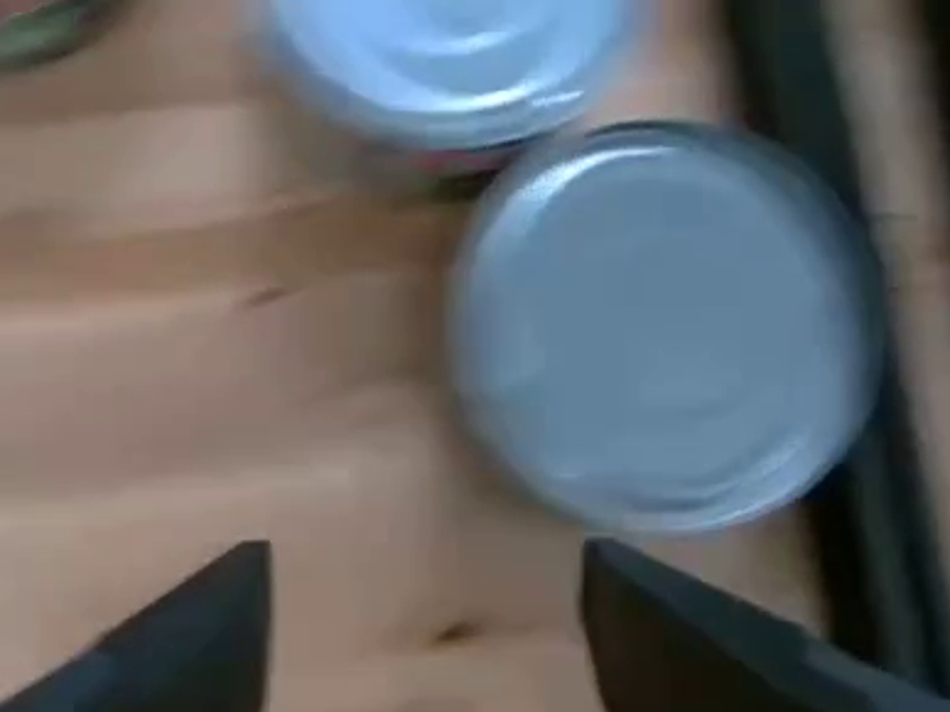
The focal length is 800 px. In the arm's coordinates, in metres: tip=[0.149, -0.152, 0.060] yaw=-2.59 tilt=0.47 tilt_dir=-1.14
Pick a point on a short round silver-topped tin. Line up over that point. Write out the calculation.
Short round silver-topped tin: pixel (666, 325)
Spot straight below the gripper: (390, 549)
Error right in the image ≈ 0.054 m
Error up in the image ≈ 0.046 m
Image right, in the arm's axes = (cos(yaw), sin(yaw)) = (cos(-2.59), sin(-2.59)) = (-0.852, -0.524)
Image up, in the arm's axes = (-sin(yaw), cos(yaw)) = (0.524, -0.852)
Move = error right × image right + error up × image up = 0.054 × (-0.852, -0.524) + 0.046 × (0.524, -0.852) = (-0.022, -0.067) m
Target = tip + move = (0.149, -0.152) + (-0.022, -0.067) = (0.127, -0.219) m
Length of the move = √((-0.022)² + (-0.067)²) = 0.071 m
Lined up already (within 0.02 m)? 0.071 ≥ 0.02, so no
